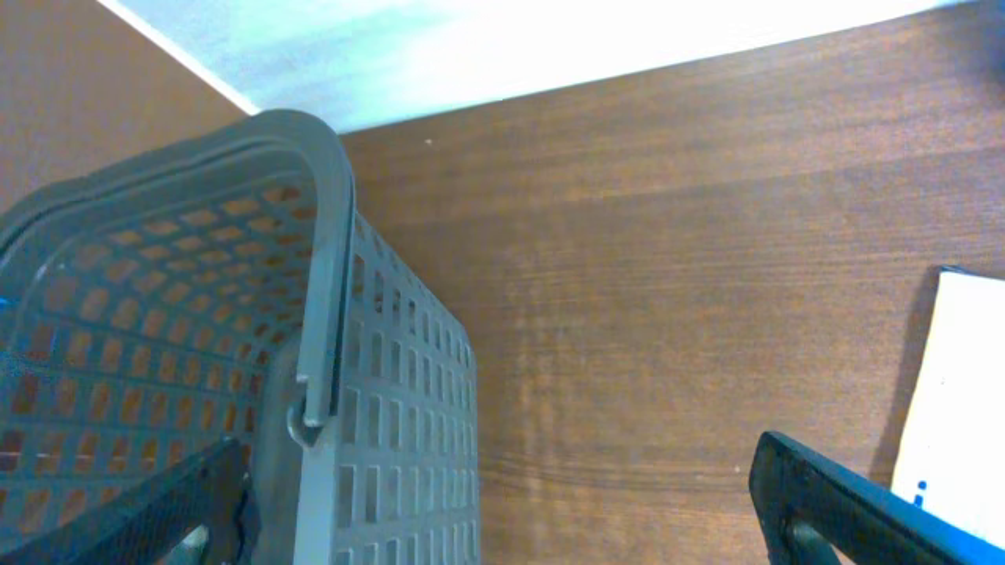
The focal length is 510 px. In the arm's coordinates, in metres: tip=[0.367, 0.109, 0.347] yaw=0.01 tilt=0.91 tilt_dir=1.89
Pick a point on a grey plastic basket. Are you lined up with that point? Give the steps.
Grey plastic basket: pixel (204, 277)
Going straight down, the gripper lands at: (662, 488)
Error right in the picture ≈ -0.328 m
Error up in the picture ≈ 0.155 m
Picture right, in the arm's axes = (cos(yaw), sin(yaw)) = (cos(0.01), sin(0.01)) = (1.000, 0.010)
Picture up, in the arm's axes = (-sin(yaw), cos(yaw)) = (-0.010, 1.000)
Move = error right × picture right + error up × picture up = -0.328 × (1.000, 0.010) + 0.155 × (-0.010, 1.000) = (-0.330, 0.152) m
New position = tip + move = (0.367, 0.109) + (-0.330, 0.152) = (0.037, 0.261) m
Distance to move = √((-0.330)² + 0.152²) = 0.363 m
Lined up (within 0.02 m)? 0.363 ≥ 0.02, so no
